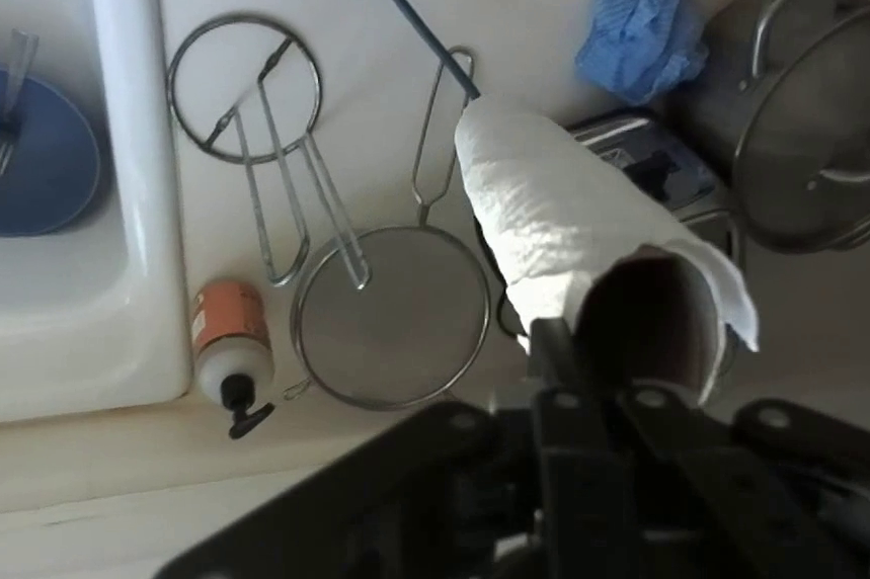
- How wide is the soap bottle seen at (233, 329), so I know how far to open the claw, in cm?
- 6.4 cm
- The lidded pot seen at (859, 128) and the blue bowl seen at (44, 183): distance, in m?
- 0.781 m
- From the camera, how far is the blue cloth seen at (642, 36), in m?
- 0.645 m
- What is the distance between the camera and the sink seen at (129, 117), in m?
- 0.589 m
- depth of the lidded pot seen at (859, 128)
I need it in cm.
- 66.8 cm
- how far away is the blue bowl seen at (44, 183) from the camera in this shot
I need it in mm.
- 750 mm
